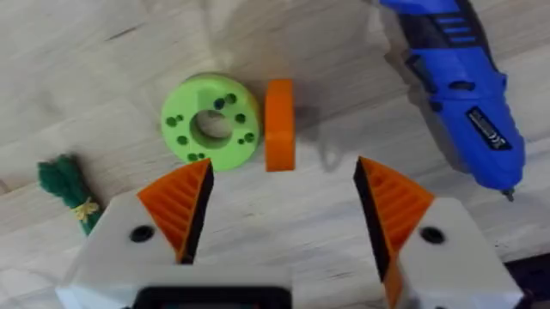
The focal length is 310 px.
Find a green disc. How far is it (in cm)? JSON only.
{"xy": [209, 93], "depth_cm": 25.9}
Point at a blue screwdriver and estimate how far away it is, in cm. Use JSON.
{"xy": [449, 61], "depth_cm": 22.4}
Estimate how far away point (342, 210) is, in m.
0.337
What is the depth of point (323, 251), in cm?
36.6
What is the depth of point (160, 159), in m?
0.316
